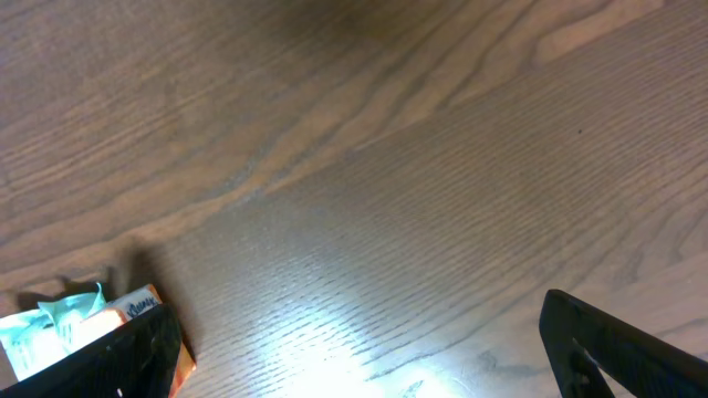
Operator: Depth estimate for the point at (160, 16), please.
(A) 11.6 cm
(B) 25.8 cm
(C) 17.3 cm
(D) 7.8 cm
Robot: B
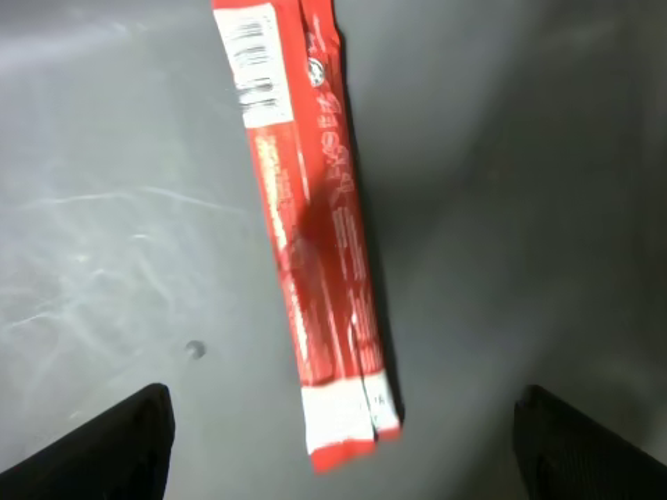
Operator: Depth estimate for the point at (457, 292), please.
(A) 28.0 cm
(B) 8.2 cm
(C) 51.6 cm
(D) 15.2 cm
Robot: D
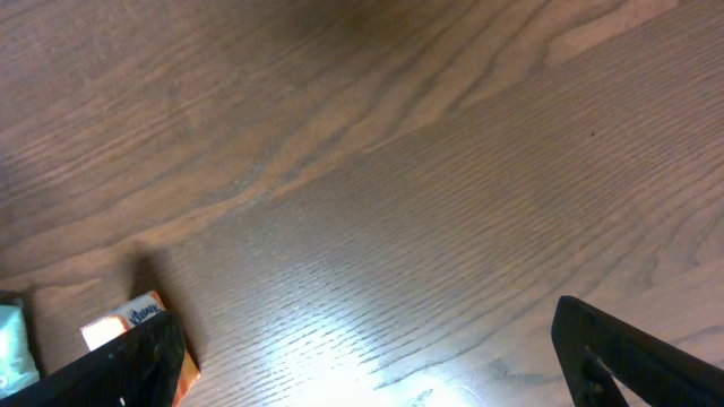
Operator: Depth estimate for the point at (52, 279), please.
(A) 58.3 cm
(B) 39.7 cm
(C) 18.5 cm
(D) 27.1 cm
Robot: D
